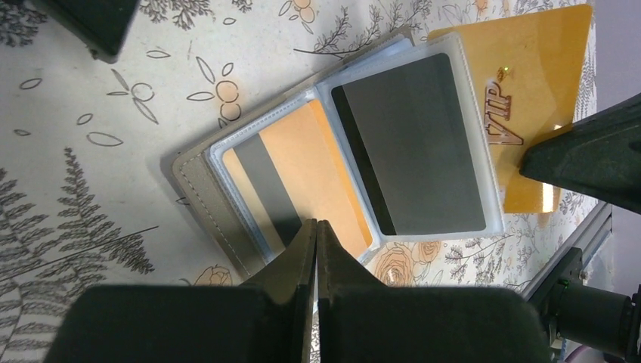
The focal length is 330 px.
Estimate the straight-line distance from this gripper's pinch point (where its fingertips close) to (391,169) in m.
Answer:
0.04

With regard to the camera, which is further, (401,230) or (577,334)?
(577,334)

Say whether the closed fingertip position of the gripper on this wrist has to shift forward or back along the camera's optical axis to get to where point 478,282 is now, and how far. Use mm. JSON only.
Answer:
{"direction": "forward", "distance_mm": 124}

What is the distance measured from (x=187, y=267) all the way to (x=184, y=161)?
0.04 m

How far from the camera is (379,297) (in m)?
0.03

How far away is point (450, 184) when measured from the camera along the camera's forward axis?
0.481 ft

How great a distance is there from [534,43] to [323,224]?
0.338ft

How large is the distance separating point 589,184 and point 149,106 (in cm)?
17.3

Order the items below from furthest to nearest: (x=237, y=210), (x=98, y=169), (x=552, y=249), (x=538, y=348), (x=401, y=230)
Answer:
(x=552, y=249), (x=401, y=230), (x=237, y=210), (x=98, y=169), (x=538, y=348)

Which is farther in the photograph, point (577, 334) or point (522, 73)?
point (577, 334)

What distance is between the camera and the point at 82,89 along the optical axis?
0.337 ft

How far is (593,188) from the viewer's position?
13.0 cm

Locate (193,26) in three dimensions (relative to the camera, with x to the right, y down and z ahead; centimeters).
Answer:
(-4.9, -6.1, 12.3)

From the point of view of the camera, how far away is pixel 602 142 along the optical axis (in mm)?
123

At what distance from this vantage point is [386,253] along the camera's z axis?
0.20 meters

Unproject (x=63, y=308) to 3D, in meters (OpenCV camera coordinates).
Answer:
(-0.083, 0.040, 0.102)

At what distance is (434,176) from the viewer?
148mm

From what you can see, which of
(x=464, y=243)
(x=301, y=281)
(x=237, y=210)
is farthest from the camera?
(x=464, y=243)

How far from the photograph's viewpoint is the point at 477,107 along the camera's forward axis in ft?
0.41

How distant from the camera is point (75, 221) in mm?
103

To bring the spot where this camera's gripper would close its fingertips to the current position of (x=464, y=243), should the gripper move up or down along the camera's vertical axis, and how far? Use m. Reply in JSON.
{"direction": "down", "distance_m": 0.028}

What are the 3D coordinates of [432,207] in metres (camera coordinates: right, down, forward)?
(0.054, 0.011, 0.157)

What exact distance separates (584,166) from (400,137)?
7.3 cm

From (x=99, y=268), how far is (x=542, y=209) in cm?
18.0

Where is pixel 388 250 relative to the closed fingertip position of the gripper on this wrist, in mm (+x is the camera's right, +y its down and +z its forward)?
(43, 22, 50)

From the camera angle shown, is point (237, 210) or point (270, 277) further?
point (237, 210)
